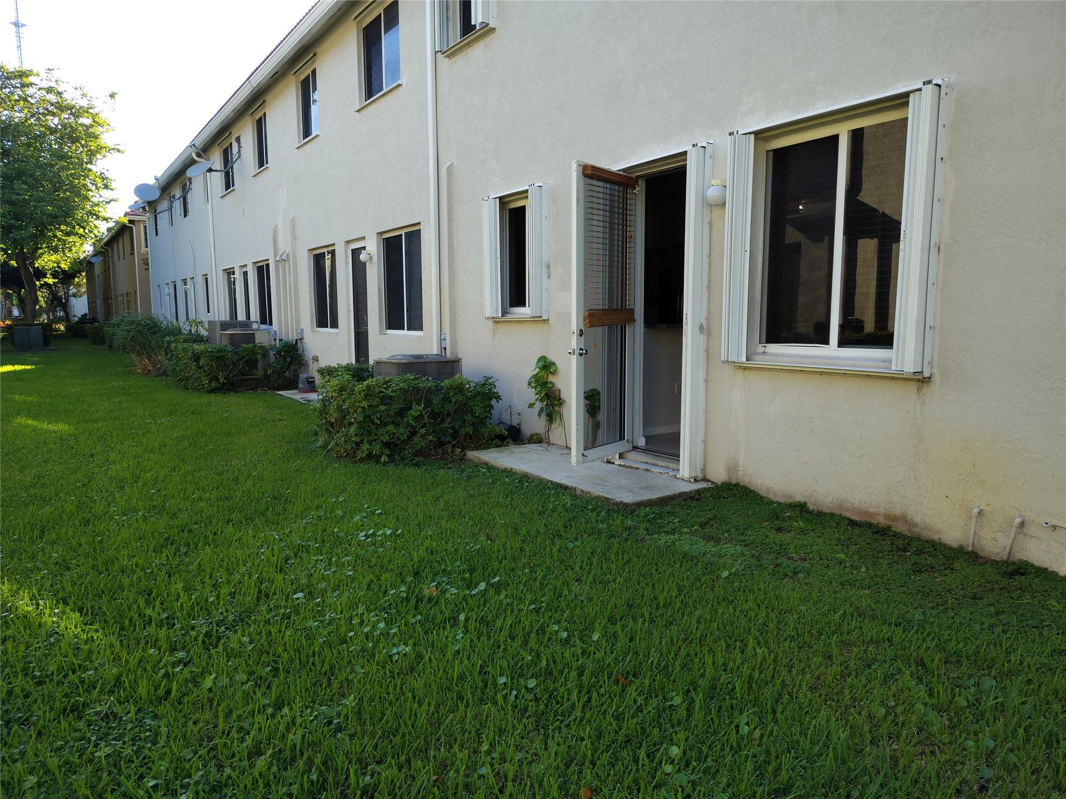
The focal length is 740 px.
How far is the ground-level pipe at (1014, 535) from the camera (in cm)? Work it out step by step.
Opposite edges: (1022, 515), (1005, 561)
True size ≈ 26.5 cm
Apparent size = √((1022 - 1005)² + (561 - 515)²) = 49 px
Distance = focal length · true size / apparent size = 740 · 26.5 / 49 = 400.2 cm
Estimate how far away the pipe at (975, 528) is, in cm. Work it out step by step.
Opposite edges: (978, 505), (969, 551)
True size ≈ 26.1 cm
Apparent size = √((978 - 969)² + (551 - 505)²) = 47 px
Distance = focal length · true size / apparent size = 740 · 26.1 / 47 = 410.9 cm
